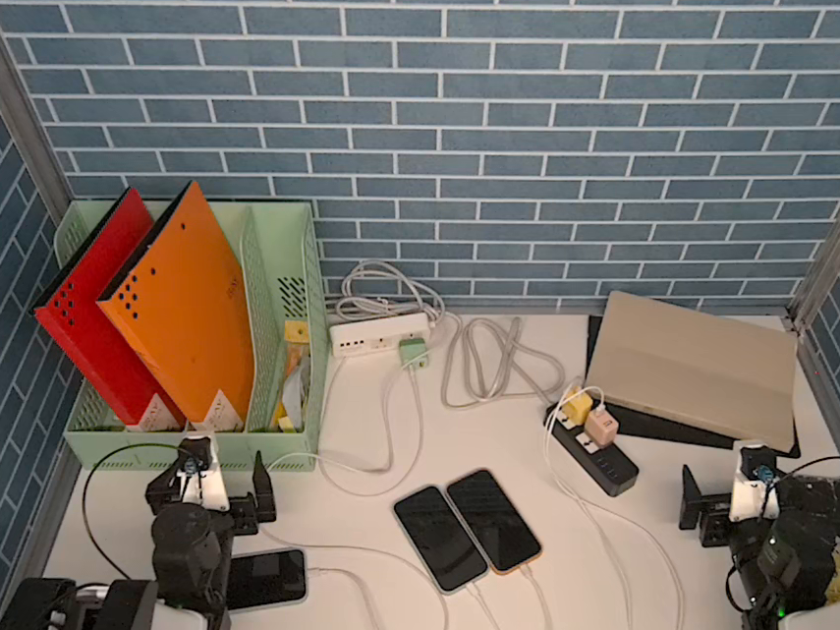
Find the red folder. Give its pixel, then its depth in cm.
(74, 310), 84.0 cm
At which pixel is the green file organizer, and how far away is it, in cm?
(79, 224), 100.2 cm
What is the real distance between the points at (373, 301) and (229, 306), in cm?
26.5
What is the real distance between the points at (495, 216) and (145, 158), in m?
0.52
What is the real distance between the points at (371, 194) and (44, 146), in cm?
45.9
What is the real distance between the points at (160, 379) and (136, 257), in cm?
15.6
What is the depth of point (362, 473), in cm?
99.5
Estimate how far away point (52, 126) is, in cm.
100.2
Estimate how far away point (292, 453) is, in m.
0.99
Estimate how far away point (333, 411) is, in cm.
110.6
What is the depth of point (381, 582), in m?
0.93
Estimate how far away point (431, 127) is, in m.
1.01
